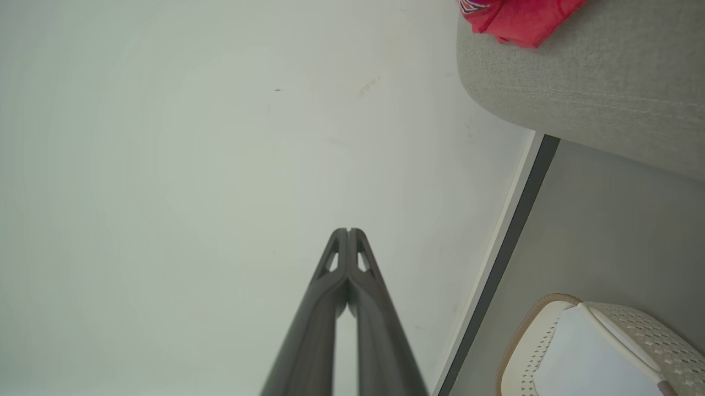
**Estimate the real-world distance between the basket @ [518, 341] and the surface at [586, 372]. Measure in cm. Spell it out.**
ten centimetres

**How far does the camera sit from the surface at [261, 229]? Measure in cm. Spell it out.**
sixty-two centimetres

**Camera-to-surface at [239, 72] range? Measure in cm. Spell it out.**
forty-eight centimetres

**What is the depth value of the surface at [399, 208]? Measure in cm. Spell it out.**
sixty-two centimetres

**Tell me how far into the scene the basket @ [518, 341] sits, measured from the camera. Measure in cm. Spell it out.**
forty-seven centimetres

